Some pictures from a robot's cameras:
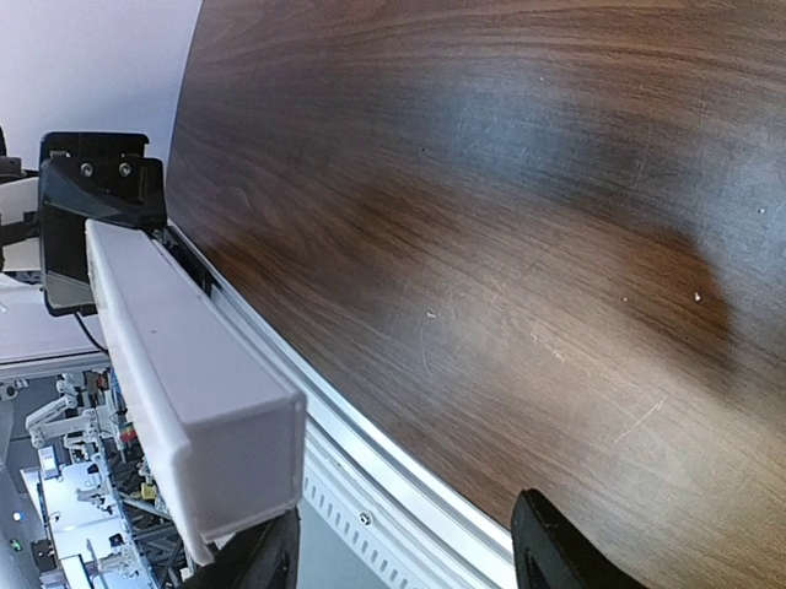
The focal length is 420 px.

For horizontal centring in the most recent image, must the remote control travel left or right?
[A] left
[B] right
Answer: [B] right
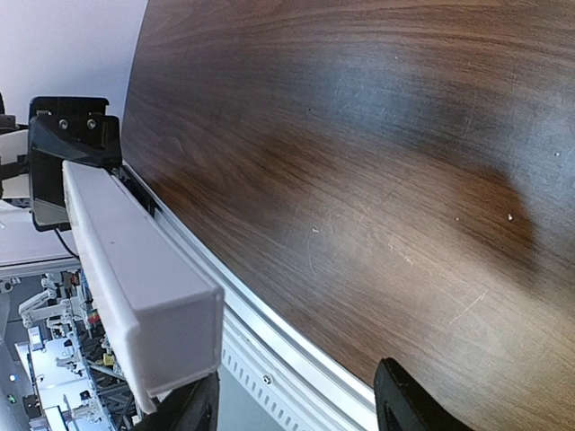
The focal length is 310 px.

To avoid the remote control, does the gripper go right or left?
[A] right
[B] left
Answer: [A] right
